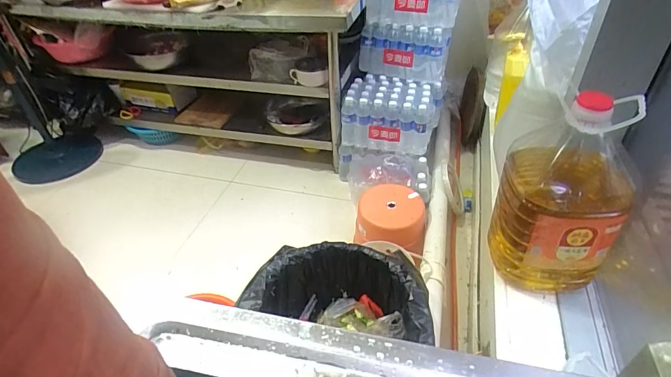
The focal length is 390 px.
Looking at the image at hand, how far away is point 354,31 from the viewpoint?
209.3cm

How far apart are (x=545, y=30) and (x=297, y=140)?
1349mm

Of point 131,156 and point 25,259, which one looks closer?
point 25,259

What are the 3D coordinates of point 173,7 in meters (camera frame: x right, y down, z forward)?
(-0.690, -0.772, 1.685)

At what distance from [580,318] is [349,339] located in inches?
32.36

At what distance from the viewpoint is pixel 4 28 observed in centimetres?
212.3

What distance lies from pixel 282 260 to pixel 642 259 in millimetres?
1516

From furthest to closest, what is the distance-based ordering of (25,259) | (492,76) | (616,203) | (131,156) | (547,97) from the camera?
(131,156)
(492,76)
(547,97)
(616,203)
(25,259)

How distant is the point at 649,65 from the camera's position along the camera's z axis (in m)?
0.900

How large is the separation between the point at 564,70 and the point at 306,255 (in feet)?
2.736

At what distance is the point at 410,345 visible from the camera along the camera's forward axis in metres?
0.462

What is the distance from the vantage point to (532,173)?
3.247 feet

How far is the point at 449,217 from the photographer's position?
1.627m

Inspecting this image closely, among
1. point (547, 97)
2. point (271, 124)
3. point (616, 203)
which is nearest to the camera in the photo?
point (616, 203)

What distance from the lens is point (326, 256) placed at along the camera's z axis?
1067 mm

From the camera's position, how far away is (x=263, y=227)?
75.01 inches

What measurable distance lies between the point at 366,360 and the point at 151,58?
6.434 ft

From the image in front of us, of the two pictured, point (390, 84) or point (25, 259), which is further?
point (390, 84)

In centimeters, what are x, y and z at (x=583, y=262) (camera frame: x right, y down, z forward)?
(61.0, 18.2, 95.2)

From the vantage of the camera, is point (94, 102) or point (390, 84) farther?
point (94, 102)

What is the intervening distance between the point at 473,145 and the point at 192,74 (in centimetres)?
150.1

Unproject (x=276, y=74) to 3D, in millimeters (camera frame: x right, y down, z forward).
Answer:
(-291, -559, 1934)

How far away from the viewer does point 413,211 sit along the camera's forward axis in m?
1.512
